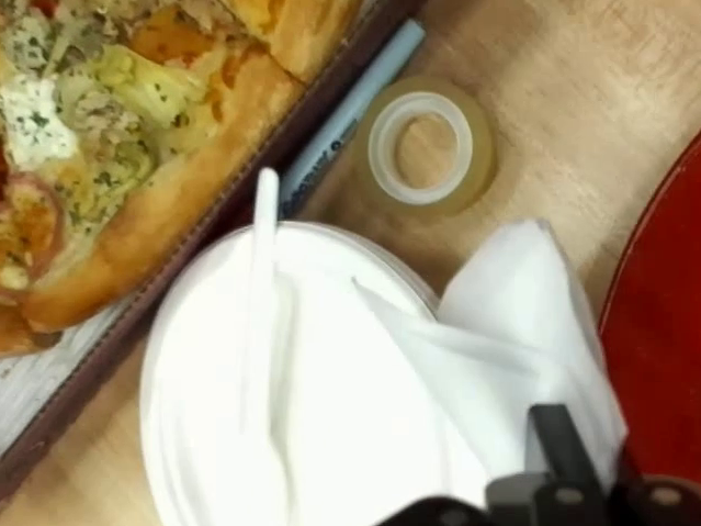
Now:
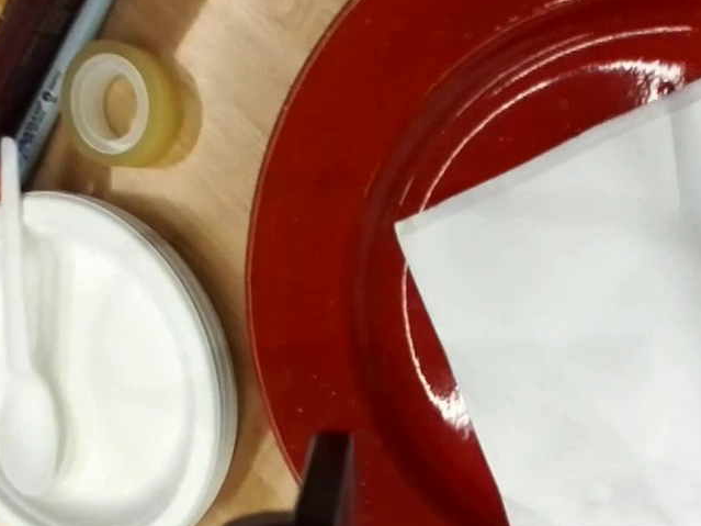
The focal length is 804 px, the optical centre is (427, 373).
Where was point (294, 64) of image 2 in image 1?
[651, 118]
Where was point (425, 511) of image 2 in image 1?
out of view
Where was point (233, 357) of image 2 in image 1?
hidden
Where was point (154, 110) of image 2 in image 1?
[476, 158]
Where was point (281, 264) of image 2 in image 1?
[633, 341]
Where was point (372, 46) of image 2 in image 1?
out of view
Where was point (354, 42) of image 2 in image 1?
out of view
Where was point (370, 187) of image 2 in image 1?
out of view
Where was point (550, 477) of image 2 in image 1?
out of view
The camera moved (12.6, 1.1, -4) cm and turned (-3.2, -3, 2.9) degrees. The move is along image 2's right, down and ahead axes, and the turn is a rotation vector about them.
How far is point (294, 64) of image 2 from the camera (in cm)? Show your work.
Match in image 1: (651, 118)
Lens distortion: small
With the camera's turn undone = (651, 118) rotated by (3.2, 3, -2.9) degrees = (687, 50)
Parallax in x = 687 - 294 = 393 px
Pixels from centre = 687 - 427 = 260 px
Depth = (focal length * move right - pixels from centre * move ahead) / parallax = (804 * 12.6 - 260 * (-4)) / 393 = (10130.4 - (-1040)) / 393 = 11170.4 / 393 = 28.4 cm
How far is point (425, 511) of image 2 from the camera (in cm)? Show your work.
Match in image 1: out of view, so can't triangulate
Depth: about 28.9 cm
